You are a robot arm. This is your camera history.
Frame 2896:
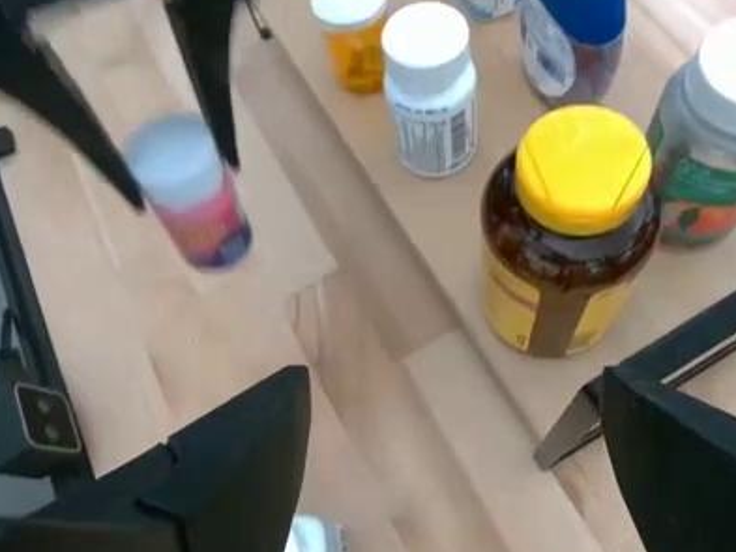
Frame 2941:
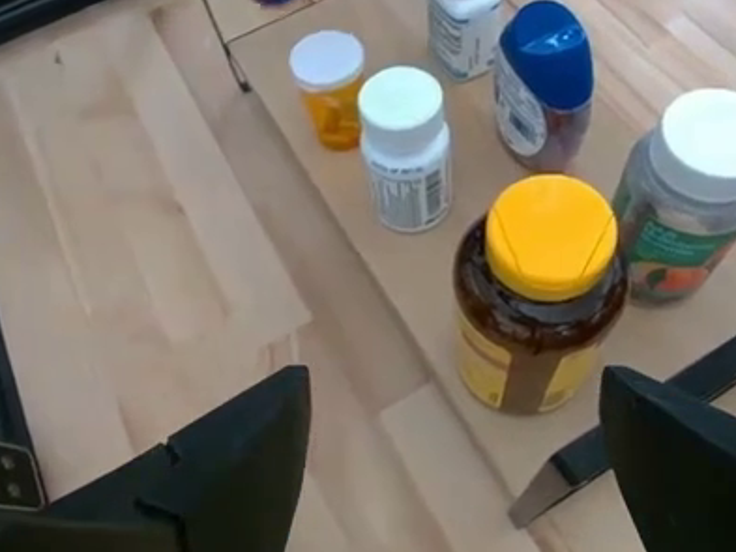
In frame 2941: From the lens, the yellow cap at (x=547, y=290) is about 0.213 m away.
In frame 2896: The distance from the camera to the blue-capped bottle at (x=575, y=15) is 0.310 m.
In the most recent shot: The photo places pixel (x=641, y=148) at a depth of 0.276 m.
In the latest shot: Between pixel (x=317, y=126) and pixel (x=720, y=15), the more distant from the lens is pixel (x=720, y=15).
